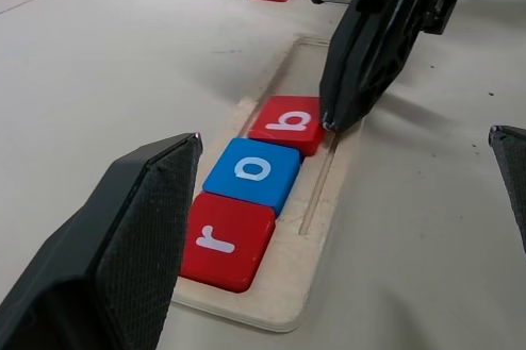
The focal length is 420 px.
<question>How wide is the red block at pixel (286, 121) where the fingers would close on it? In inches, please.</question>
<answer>1.2 inches</answer>
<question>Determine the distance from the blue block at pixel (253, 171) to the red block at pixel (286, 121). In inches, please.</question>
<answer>1.2 inches</answer>
